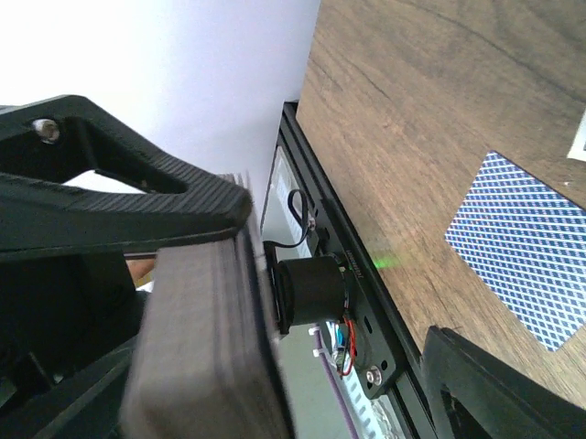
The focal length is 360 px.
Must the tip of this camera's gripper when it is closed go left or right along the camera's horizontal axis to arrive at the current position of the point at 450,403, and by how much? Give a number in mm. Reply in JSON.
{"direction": "right", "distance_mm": 35}

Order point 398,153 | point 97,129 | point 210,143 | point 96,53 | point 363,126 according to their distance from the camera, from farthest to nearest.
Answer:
1. point 210,143
2. point 96,53
3. point 363,126
4. point 398,153
5. point 97,129

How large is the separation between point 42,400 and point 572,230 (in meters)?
0.19

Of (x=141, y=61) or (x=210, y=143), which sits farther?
(x=210, y=143)

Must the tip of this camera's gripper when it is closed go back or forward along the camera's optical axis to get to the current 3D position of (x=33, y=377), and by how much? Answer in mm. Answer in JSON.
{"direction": "forward", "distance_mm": 29}

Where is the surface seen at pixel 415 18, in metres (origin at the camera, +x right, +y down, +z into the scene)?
(0.086, -0.140, 0.246)

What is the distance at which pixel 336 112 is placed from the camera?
0.37m

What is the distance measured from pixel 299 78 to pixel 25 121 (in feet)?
1.53

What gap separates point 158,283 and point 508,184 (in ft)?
0.59

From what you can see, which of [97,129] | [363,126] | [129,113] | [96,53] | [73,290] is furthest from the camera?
[129,113]

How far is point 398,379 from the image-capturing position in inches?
11.03

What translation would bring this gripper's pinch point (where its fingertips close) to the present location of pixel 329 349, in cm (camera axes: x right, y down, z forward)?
(4.1, 11.2, 30.6)

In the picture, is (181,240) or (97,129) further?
(97,129)

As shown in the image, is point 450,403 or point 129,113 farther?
point 129,113

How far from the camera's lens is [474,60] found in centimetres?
20.0

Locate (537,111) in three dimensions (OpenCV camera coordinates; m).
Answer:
(0.116, -0.051, 0.166)

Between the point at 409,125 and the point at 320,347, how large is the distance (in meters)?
0.27

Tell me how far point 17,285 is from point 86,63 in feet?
1.36

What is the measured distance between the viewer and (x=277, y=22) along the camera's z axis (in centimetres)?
45.6

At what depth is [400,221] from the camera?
0.27m

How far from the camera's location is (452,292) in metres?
0.22

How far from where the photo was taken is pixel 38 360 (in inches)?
4.80

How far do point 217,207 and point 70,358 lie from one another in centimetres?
9.9

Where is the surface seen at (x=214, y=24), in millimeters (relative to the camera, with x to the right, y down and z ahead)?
(-95, -242, 438)

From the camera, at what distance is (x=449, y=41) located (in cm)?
21.7

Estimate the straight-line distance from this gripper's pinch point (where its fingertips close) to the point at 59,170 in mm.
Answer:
86

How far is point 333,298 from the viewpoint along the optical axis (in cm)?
32.3
